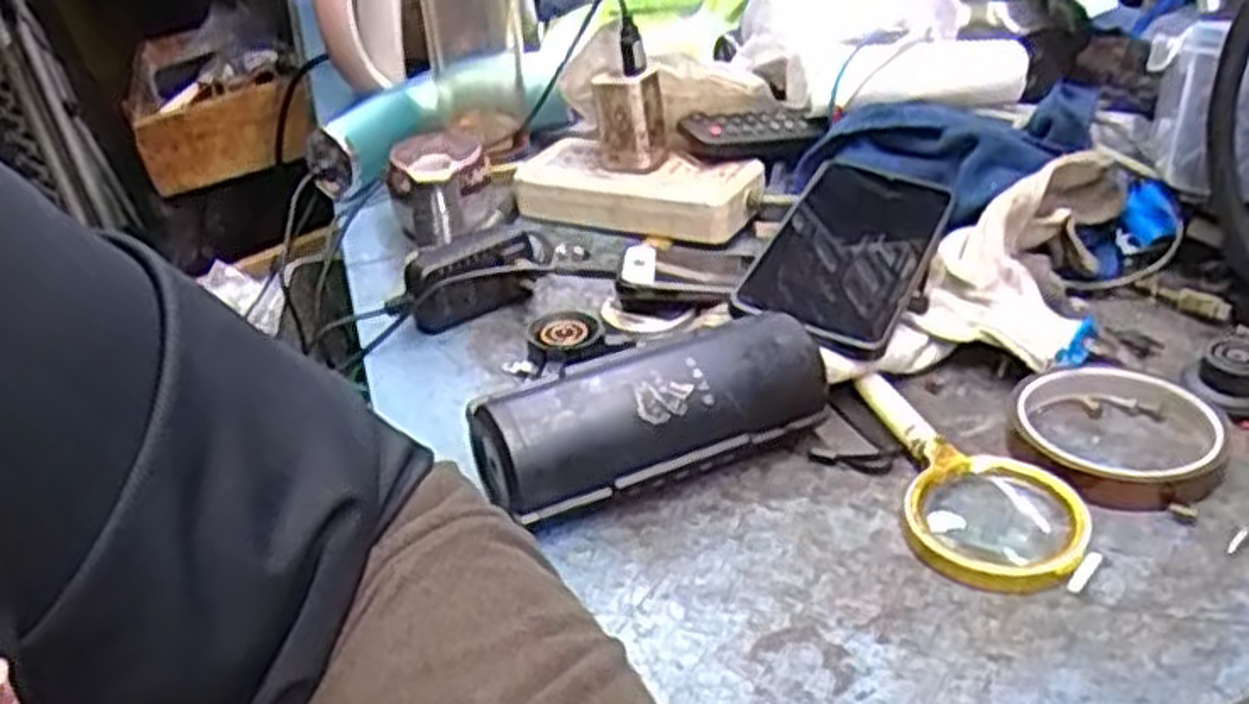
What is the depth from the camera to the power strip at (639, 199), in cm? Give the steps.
Edge pixels: (513, 173), (754, 203)
True span across the view ~ 15.1 cm
Apparent span = sqrt((754 - 513)**2 + (203 - 173)**2) = 243 px
Focal length ~ 1150 px
Depth = focal length * true span / apparent span = 1150 * 15.1 / 243 = 71.5 cm
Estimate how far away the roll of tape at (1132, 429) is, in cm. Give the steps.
Edge pixels: (1008, 413), (1229, 460)
True span across the view ~ 9.8 cm
Apparent span = sqrt((1229 - 1008)**2 + (460 - 413)**2) = 226 px
Depth = focal length * true span / apparent span = 1150 * 9.8 / 226 = 49.9 cm
